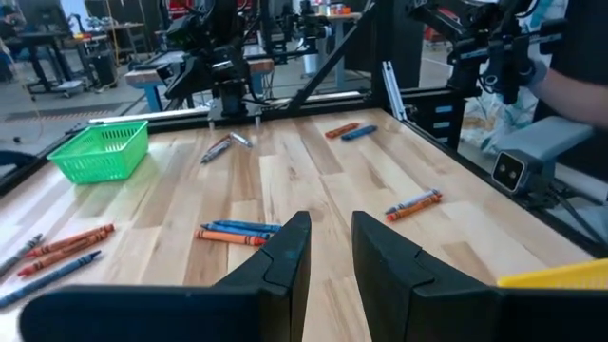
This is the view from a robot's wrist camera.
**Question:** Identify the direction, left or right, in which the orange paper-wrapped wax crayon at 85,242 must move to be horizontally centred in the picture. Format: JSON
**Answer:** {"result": "right"}

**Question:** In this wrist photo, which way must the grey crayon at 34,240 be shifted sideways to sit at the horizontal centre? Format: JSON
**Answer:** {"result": "right"}

